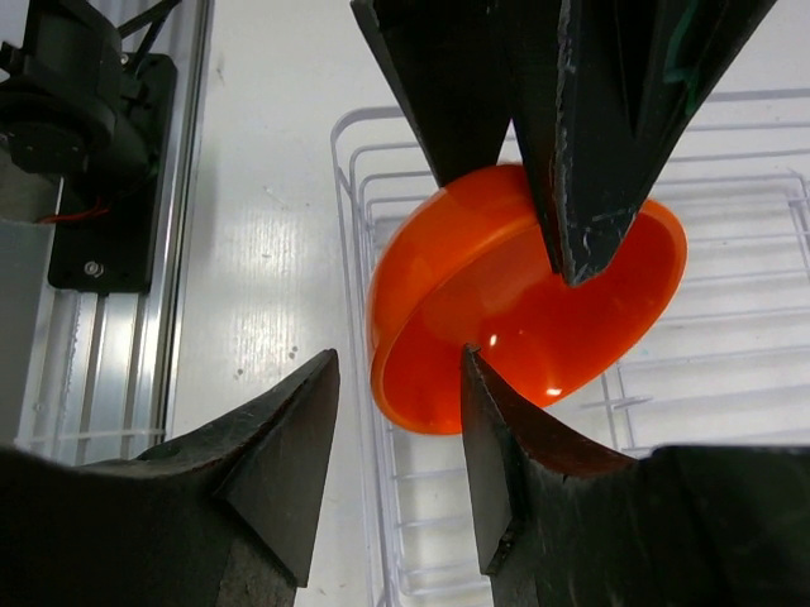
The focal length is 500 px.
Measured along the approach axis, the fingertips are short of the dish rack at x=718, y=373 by one hundred twenty-three millimetres.
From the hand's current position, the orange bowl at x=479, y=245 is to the right.
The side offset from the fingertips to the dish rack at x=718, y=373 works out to two hundred forty millimetres right.
